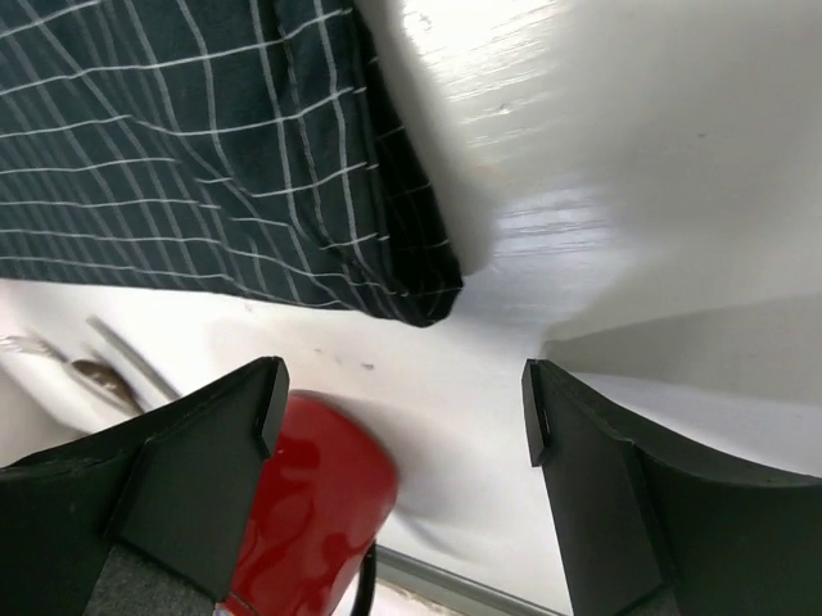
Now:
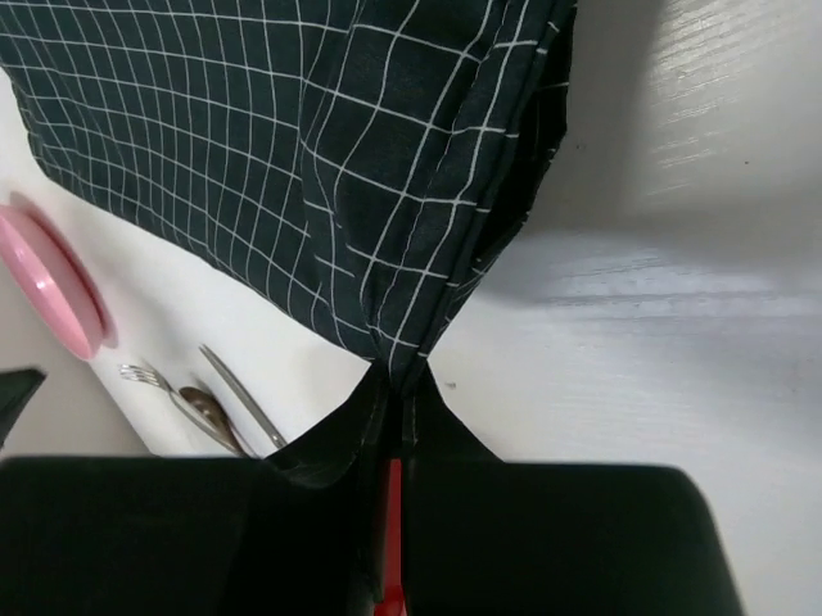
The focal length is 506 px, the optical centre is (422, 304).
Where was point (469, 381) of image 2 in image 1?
[386, 363]
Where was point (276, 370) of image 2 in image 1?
[175, 345]
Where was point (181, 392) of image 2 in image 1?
[77, 364]
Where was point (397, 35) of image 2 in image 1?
out of view
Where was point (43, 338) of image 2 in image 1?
out of view
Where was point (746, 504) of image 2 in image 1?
hidden
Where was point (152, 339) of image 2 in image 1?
[30, 309]
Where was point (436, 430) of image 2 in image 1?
on the gripper
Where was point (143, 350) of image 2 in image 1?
[23, 321]
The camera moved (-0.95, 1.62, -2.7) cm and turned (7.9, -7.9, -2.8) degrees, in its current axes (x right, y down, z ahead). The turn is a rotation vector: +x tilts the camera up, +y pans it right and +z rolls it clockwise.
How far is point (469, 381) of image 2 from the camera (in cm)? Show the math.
Match in image 1: (386, 363)
Lens distortion: small
Corrected for the turn = (386, 363) rotated by (-7.9, 7.9, 2.8) degrees = (451, 435)
Shift in y = 435 - 381 = 54 px
Pixels from centre = 435 - 304 = 131 px
Depth = (focal length * move down - pixels from centre * move ahead) / shift = (506 * 1.62 - 131 * (-2.7)) / 54 = (819.72 - (-353.7)) / 54 = 1173.42 / 54 = 21.7 cm
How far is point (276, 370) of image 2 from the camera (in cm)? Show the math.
Match in image 1: (175, 345)
Lens distortion: small
Corrected for the turn = (175, 345) rotated by (-7.9, 7.9, 2.8) degrees = (250, 402)
Shift in y = 402 - 370 = 32 px
Pixels from centre = 402 - 304 = 98 px
Depth = (focal length * move down - pixels from centre * move ahead) / shift = (506 * 1.62 - 98 * (-2.7)) / 32 = (819.72 - (-264.6)) / 32 = 1084.32 / 32 = 33.9 cm
